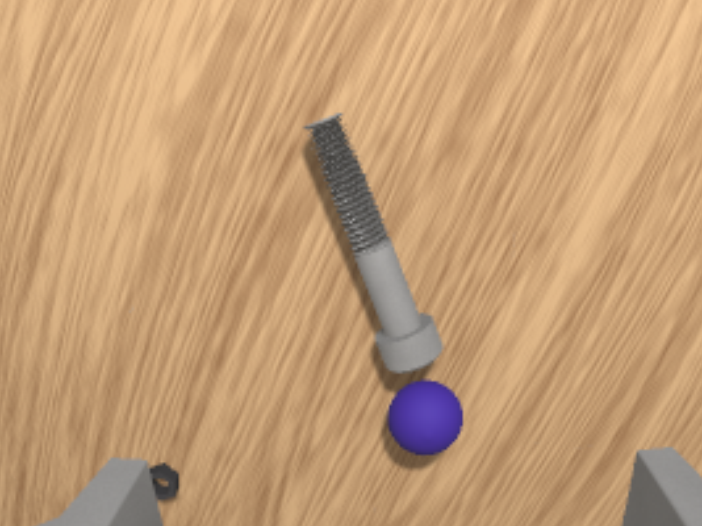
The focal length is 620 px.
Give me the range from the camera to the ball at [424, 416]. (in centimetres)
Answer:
29.6 cm.
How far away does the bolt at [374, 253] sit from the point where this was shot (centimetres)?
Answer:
28.9 cm.
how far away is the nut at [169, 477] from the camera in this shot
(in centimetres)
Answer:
34.3 cm.
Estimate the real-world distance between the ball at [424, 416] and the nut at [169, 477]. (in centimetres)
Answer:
16.1 cm.
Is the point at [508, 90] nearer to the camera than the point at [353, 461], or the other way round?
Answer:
The point at [508, 90].
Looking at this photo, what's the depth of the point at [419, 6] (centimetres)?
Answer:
28.3 cm.
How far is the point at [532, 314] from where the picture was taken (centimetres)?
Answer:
32.0 cm.
